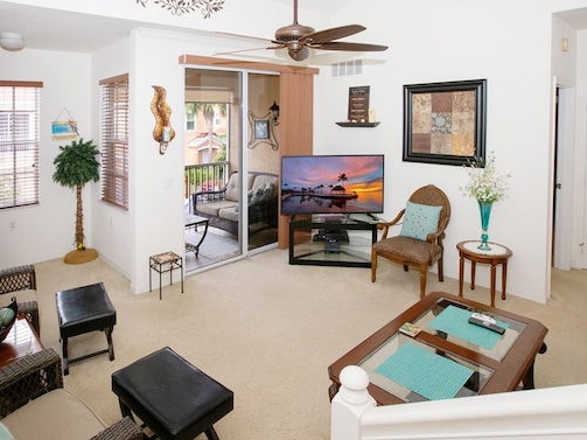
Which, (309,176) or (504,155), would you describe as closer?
(504,155)

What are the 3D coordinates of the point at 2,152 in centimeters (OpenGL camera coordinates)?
(-351, 82, -523)

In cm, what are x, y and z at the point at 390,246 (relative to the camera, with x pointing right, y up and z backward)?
(105, -29, -500)

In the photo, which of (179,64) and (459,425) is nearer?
(459,425)

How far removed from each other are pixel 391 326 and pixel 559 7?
3.42 m

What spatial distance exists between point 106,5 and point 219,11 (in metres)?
1.27

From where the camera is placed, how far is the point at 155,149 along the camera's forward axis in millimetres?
4718

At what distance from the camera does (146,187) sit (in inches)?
186

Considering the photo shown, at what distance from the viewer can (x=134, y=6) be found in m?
4.01

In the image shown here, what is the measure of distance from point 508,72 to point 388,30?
1.55 meters

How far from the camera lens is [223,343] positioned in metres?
3.77

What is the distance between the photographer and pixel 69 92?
564 cm

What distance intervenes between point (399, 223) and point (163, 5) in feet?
11.8

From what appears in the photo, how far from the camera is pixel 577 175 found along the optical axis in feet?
18.4

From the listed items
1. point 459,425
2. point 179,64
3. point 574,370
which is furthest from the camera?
point 179,64

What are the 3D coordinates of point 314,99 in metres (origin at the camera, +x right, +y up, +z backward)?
(0.29, 1.71, -6.46)

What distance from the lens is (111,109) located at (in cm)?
548

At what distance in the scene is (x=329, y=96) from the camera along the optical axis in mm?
6332

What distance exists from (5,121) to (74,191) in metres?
1.17

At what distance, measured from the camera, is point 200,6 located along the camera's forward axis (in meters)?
4.51

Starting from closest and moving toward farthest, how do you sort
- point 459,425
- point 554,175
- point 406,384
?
point 459,425 < point 406,384 < point 554,175

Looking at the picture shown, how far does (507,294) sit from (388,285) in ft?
4.00

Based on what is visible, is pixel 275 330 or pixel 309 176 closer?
pixel 275 330
